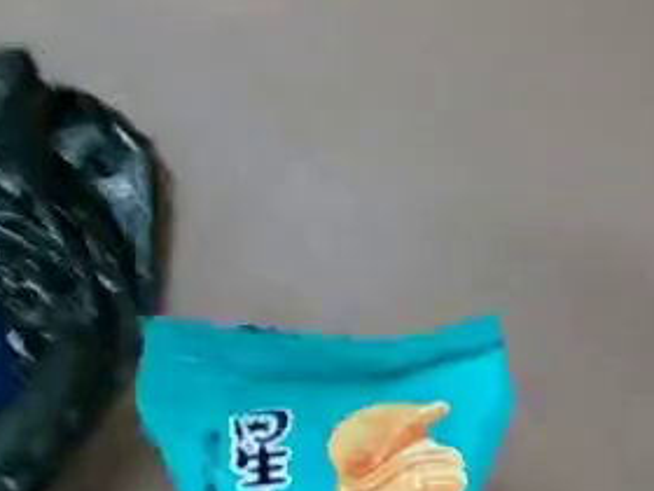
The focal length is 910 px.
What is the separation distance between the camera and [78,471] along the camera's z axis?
0.571 metres

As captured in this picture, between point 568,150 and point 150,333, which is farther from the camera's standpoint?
point 568,150

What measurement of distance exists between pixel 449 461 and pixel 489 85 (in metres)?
0.490

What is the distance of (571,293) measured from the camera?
1.718 ft

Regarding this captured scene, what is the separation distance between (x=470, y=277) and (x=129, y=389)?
22.7 cm

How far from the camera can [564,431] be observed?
498 mm

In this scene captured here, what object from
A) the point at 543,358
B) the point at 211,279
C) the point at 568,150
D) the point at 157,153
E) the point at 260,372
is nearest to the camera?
the point at 260,372

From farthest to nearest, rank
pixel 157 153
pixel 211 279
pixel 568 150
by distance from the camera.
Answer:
pixel 157 153 > pixel 211 279 > pixel 568 150

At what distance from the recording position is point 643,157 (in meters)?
0.541

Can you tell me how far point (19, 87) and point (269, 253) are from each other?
19.0cm

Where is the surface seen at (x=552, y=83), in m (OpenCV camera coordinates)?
(0.145, -0.104, 0.574)

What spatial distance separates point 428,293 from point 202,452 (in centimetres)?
42.7

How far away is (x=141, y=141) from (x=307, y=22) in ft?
0.467

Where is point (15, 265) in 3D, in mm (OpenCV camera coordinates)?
(-205, 14, 616)

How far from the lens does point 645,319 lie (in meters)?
0.507

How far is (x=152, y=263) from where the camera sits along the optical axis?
595mm

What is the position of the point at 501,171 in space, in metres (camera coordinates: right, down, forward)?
(0.110, -0.046, 0.563)

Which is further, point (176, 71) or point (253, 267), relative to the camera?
point (176, 71)

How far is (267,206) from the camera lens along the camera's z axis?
59.9 centimetres

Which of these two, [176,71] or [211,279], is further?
[176,71]

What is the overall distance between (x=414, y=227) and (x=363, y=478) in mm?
447

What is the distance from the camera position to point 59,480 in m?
0.573

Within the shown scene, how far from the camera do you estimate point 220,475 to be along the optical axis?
0.127 meters
